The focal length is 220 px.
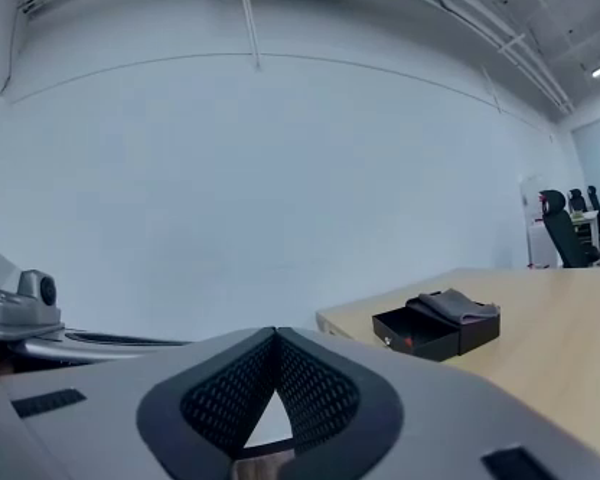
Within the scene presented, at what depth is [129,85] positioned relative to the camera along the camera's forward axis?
75.7 centimetres

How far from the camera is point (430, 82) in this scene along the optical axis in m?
1.283

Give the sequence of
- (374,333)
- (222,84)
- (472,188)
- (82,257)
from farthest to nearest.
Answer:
(472,188)
(222,84)
(82,257)
(374,333)

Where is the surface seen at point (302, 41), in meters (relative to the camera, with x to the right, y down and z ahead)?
(0.033, -1.205, 1.013)

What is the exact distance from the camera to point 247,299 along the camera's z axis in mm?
890

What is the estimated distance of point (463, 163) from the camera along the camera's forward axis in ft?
4.219

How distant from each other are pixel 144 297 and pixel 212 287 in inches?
11.68

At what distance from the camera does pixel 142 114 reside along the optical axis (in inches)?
30.87

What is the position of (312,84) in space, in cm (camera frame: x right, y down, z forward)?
(7.9, -85.1, 101.9)

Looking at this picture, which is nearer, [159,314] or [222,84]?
[159,314]

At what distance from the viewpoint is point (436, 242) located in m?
1.161

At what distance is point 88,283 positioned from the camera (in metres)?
0.708

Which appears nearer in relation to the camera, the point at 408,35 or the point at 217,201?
the point at 217,201

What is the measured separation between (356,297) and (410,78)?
1.520 metres

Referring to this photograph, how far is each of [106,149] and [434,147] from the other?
6.091ft

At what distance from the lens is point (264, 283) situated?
0.911 m

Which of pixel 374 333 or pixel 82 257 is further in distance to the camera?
pixel 82 257

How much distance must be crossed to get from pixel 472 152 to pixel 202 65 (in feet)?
6.221

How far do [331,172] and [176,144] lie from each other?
73.7 centimetres

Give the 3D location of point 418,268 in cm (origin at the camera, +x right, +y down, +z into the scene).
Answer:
(64.4, 16.5, 111.7)

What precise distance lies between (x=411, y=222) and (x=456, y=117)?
3.392 feet

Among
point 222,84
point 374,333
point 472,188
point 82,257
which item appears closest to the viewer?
point 374,333

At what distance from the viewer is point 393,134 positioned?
1134 mm
